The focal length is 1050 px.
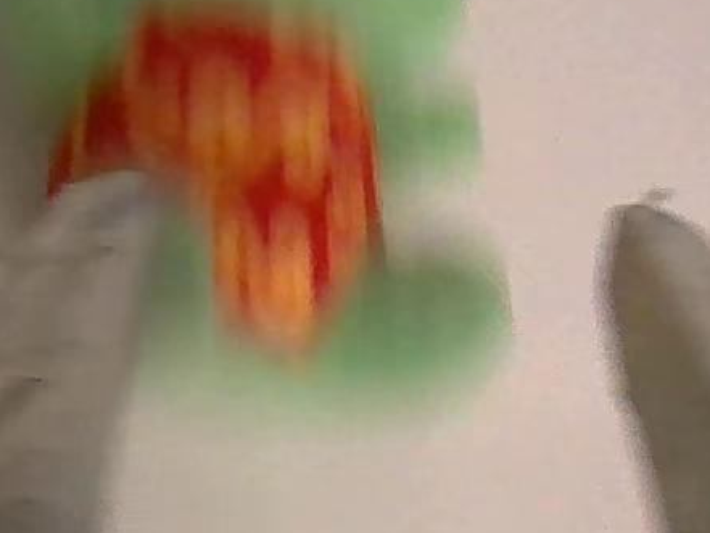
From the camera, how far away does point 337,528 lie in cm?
25.5

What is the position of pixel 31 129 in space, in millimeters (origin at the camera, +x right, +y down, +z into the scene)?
(-81, -34, 256)

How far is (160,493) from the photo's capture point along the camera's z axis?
241 millimetres

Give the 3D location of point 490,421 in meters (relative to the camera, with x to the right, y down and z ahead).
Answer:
(0.036, 0.041, 0.280)

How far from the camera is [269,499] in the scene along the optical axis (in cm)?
25.0

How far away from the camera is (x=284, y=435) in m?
0.257

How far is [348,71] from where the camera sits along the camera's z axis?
201mm

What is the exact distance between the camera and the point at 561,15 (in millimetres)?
335

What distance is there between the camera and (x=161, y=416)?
246mm

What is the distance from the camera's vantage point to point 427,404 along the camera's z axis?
0.274 metres

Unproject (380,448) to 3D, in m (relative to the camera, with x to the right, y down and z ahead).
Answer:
(0.006, 0.046, 0.265)

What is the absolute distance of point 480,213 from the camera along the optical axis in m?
0.299
